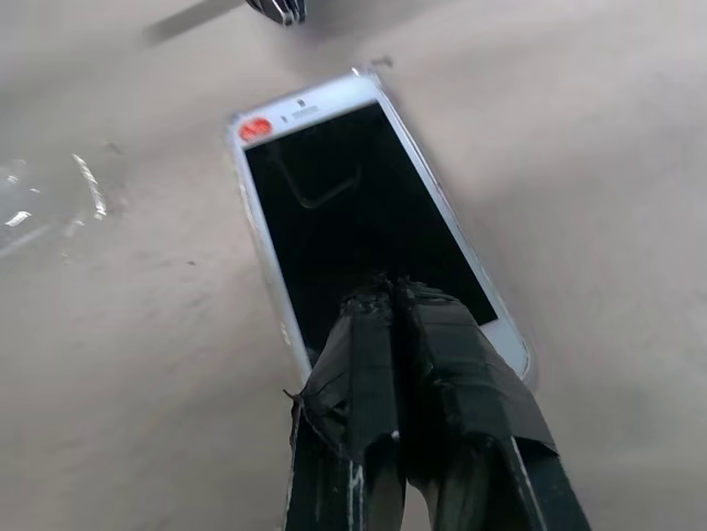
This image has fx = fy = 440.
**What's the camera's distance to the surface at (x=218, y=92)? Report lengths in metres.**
Approximately 0.167 m

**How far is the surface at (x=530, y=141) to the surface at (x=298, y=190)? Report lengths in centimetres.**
Approximately 8.0 cm

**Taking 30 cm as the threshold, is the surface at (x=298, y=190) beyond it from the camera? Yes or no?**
No

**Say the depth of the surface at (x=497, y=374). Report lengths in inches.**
Approximately 2.5 in

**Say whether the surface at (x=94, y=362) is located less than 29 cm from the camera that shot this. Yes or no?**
Yes

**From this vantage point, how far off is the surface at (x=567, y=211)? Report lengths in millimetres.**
Approximately 135 mm

